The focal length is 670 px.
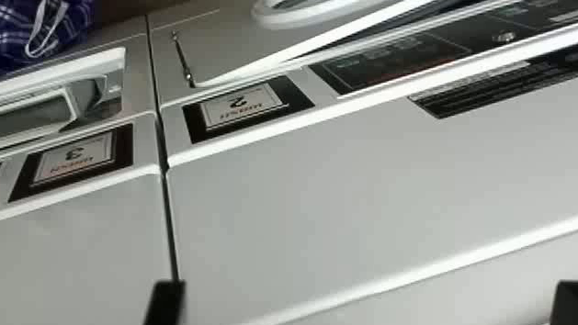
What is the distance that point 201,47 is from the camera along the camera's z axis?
1020 millimetres

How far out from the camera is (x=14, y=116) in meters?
1.22

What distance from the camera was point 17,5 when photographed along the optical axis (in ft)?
4.16

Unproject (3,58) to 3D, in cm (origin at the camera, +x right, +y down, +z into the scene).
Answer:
(-53.8, -19.6, 125.8)

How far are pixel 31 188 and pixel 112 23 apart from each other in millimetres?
1040

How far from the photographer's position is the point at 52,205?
56.8 centimetres

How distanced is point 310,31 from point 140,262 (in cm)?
51.9

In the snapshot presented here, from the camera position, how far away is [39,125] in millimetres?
1222

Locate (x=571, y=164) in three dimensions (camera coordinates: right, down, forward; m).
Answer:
(0.170, 0.003, 0.425)

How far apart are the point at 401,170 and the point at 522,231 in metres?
0.12

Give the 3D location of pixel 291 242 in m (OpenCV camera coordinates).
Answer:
(0.001, 0.050, 0.413)

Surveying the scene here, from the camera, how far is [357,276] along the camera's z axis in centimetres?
36.3

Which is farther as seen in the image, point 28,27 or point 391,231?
point 28,27

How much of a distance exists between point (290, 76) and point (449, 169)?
1.065 ft

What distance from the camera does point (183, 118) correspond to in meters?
0.70

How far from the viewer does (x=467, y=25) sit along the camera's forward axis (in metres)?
0.76

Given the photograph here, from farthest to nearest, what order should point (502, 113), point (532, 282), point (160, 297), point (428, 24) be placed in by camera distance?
point (428, 24) > point (502, 113) > point (532, 282) > point (160, 297)

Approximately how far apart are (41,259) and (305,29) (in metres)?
0.54

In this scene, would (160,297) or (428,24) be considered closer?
(160,297)

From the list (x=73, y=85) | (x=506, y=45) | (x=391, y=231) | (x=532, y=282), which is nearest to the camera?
(x=532, y=282)

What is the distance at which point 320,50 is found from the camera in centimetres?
82.1

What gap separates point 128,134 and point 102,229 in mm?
220

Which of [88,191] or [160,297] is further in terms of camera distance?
[88,191]
